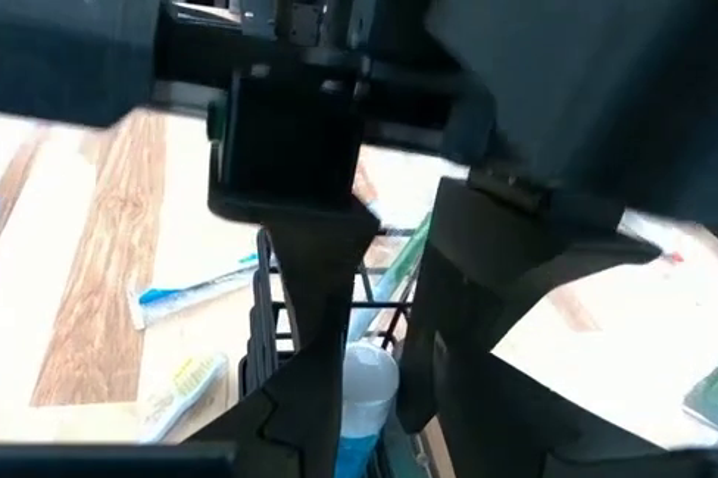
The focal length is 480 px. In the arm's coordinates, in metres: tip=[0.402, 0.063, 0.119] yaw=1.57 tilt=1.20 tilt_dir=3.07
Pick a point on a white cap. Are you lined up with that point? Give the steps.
White cap: pixel (370, 368)
Spot straight below the gripper: (355, 443)
Error right in the picture ~ 0.002 m
Error up in the picture ~ 0.016 m
Picture right, in the arm's axes = (cos(yaw), sin(yaw)) = (cos(1.57), sin(1.57)) = (0.001, 1.000)
Picture up, in the arm's axes = (-sin(yaw), cos(yaw)) = (-1.000, 0.001)
Move = error right * picture right + error up * picture up = 0.002 * (0.001, 1.000) + 0.016 * (-1.000, 0.001) = (-0.016, 0.002) m
Target = tip + move = (0.402, 0.063) + (-0.016, 0.002) = (0.386, 0.065) m
Distance to move = sqrt((-0.016)**2 + 0.002**2) = 0.016 m
Lined up (within 0.02 m)? 0.016 < 0.02, so yes
